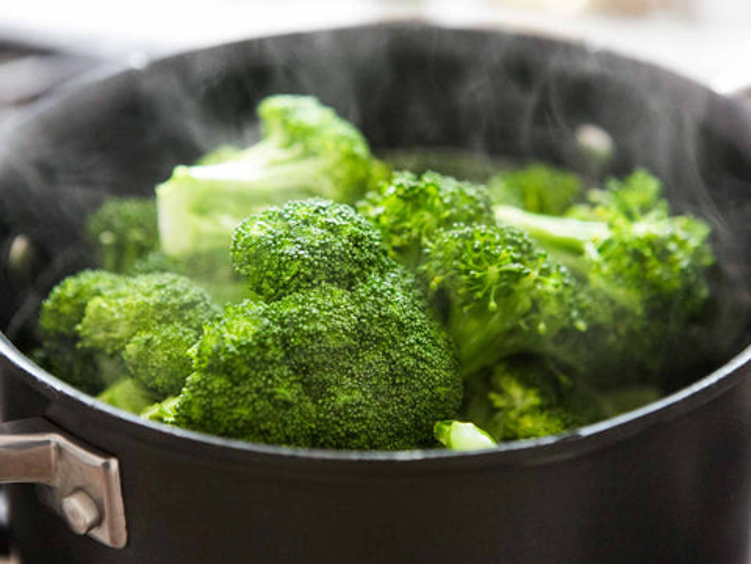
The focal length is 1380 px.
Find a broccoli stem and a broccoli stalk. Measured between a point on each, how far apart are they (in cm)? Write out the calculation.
Broccoli stem: pixel (553, 229), depth ≈ 41.7 cm
Broccoli stalk: pixel (265, 174), depth ≈ 42.3 cm
Difference in the image plane ≈ 8.9 cm
Depth difference = 42.3 − 41.7 = 0.6 cm
Total distance = √(difference in the image plane² + depth difference²) = √(8.9² + 0.6²) = 8.9 cm
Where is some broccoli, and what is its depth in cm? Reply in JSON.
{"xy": [321, 343], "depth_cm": 35.1}
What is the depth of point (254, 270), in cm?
36.6
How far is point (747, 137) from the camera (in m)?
0.43
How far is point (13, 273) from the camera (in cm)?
43.2
